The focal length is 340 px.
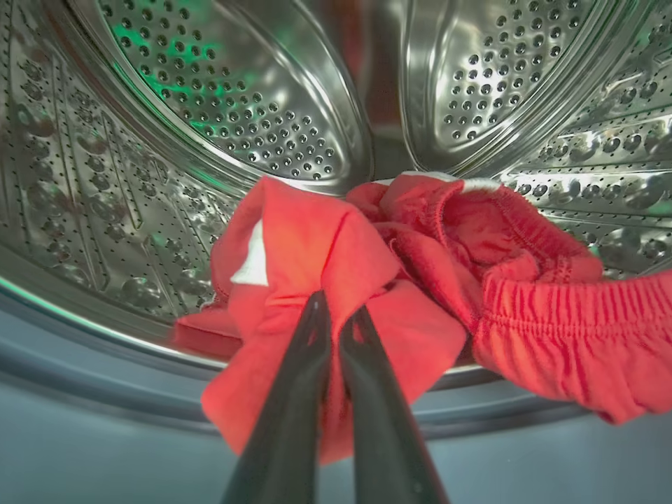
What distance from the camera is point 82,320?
161 mm

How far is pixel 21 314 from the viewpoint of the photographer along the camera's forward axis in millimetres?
140

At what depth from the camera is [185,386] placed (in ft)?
0.566

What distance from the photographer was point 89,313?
166 millimetres

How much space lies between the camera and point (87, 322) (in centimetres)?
16.3

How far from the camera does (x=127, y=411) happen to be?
0.151m

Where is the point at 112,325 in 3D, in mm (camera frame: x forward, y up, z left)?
(169, -37, 112)

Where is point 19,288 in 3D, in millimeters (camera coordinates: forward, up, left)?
(146, -16, 140)

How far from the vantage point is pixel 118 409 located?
14.9 cm

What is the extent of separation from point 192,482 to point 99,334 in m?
0.081

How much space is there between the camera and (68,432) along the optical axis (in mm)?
131

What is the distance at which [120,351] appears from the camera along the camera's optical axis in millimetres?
167

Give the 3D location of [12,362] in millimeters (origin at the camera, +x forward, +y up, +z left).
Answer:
(128, -43, 127)
